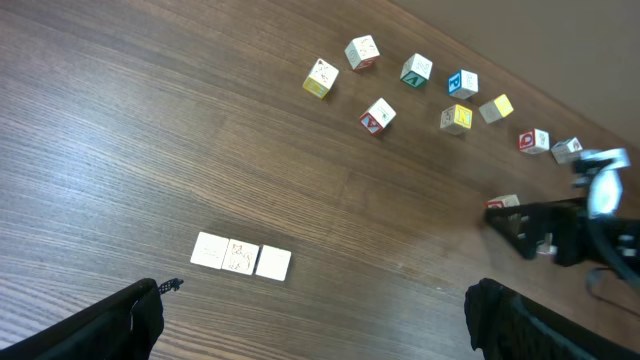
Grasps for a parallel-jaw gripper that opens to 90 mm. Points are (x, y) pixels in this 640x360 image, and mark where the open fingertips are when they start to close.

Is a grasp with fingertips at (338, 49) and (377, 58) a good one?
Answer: Yes

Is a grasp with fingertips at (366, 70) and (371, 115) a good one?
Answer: No

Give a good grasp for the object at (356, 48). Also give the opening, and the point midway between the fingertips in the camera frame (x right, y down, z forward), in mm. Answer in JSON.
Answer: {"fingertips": [[342, 32], [374, 81]], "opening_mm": 80, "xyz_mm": [51, -168, 441]}

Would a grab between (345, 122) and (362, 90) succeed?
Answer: No

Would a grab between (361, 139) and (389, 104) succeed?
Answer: Yes

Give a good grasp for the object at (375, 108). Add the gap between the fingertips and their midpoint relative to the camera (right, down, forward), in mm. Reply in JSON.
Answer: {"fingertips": [[360, 105], [387, 132]], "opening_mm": 51, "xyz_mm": [70, -82, 431]}

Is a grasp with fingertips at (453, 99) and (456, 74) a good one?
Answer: Yes

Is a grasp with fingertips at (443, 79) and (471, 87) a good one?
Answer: Yes

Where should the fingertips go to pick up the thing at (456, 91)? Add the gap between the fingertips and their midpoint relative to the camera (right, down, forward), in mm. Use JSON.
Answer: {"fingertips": [[457, 67], [459, 109]], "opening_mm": 70, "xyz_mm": [209, -141, 493]}

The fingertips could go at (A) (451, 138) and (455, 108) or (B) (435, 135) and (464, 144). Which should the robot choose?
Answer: A

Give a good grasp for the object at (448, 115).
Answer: [[439, 100], [454, 145]]

